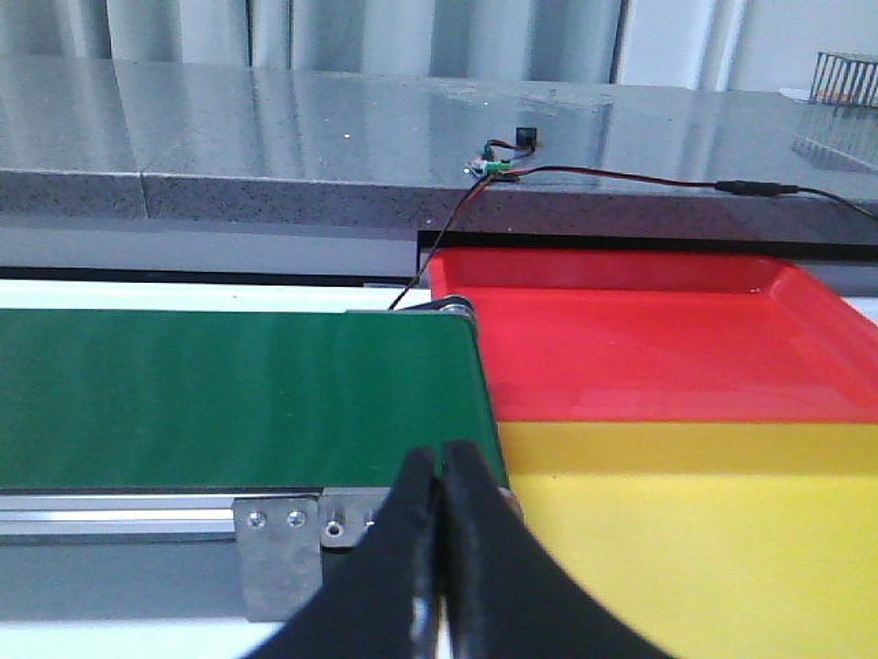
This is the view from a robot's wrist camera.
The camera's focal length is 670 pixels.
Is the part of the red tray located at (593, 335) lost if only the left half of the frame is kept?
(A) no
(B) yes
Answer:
B
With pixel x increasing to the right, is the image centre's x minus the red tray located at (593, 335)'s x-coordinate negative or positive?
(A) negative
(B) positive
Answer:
A
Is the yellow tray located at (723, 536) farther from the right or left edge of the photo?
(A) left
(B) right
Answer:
A
